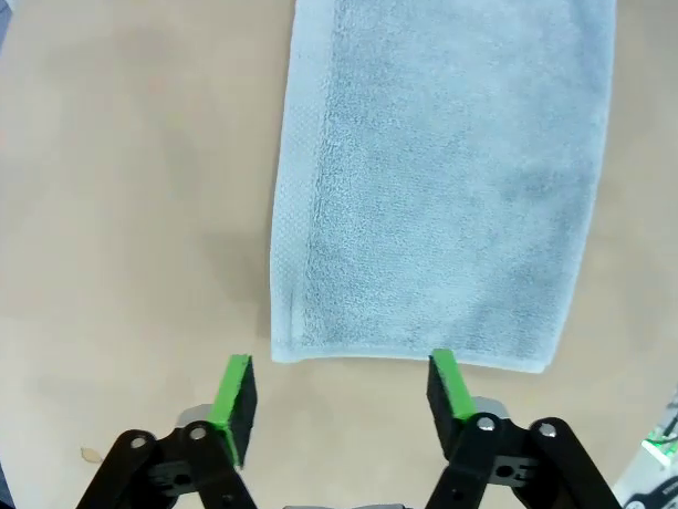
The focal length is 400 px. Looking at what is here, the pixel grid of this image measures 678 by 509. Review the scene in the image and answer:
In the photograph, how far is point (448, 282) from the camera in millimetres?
219

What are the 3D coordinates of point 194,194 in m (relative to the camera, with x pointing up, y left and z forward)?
(0.030, 0.073, 0.191)

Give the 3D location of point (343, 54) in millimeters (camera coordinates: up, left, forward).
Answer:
(97, -2, 180)

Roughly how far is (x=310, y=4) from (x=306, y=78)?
0.039 m

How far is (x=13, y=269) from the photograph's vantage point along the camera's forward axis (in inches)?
7.42

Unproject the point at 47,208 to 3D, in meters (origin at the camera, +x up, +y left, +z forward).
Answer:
(0.026, 0.164, 0.182)

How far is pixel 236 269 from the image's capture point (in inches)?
8.04

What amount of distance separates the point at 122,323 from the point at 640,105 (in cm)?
35.6

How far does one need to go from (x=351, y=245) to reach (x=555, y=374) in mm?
178

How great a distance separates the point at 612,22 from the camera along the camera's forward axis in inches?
7.25

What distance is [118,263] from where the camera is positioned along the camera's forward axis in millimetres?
196

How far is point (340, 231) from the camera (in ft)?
0.669

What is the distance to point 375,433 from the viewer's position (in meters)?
0.243

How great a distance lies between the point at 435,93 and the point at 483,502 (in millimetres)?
316

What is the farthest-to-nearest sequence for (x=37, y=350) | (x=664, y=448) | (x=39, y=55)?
(x=664, y=448) > (x=37, y=350) > (x=39, y=55)

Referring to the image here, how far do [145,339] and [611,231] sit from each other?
0.979 ft

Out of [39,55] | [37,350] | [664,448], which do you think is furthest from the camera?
[664,448]

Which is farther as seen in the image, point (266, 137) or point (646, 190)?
point (646, 190)

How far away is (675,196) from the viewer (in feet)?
0.731

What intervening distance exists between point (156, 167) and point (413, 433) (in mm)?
224

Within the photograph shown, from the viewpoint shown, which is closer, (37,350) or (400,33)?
(400,33)

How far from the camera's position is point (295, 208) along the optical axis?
0.652ft
